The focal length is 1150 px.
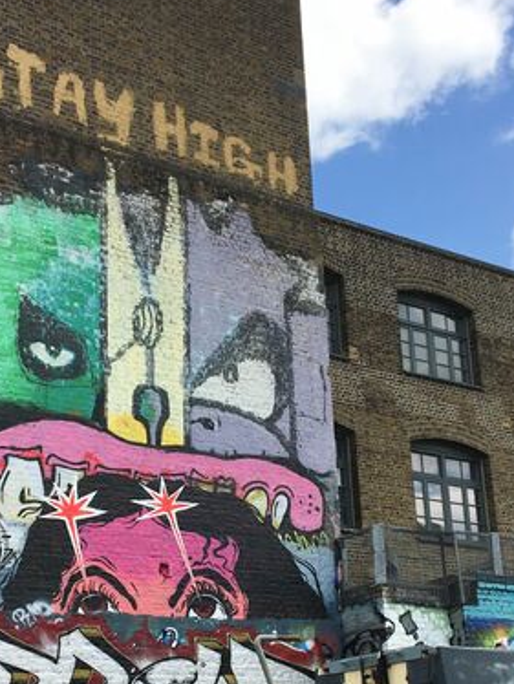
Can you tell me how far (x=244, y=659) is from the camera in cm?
1524

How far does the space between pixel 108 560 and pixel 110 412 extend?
2.06m

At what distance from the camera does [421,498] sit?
1992 cm

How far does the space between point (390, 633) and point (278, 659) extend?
1.59 m

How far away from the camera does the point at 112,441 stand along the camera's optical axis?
15.5 metres

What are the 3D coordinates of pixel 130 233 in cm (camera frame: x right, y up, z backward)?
(-182, 155, -1689)

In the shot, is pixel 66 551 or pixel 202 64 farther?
pixel 202 64

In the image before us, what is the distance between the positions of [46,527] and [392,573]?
5.03 m

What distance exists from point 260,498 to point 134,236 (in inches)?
165

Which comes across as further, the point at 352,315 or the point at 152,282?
the point at 352,315

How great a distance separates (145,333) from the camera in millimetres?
16396

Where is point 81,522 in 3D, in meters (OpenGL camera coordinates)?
(-2.28, -2.33, -14.76)

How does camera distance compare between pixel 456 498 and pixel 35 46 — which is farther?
pixel 456 498

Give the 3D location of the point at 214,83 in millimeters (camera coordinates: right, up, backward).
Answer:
(-671, 4056, -18830)

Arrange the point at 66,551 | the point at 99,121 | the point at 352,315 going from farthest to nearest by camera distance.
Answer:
the point at 352,315
the point at 99,121
the point at 66,551

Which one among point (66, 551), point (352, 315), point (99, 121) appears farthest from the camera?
point (352, 315)

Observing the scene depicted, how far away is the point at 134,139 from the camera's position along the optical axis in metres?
17.5

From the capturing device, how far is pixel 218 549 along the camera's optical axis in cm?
1581

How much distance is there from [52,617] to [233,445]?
12.9 feet

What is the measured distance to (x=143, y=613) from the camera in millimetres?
14726

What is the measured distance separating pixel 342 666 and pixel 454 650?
4.85ft

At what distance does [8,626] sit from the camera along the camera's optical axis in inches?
532

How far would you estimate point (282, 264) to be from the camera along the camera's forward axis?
18.4 metres
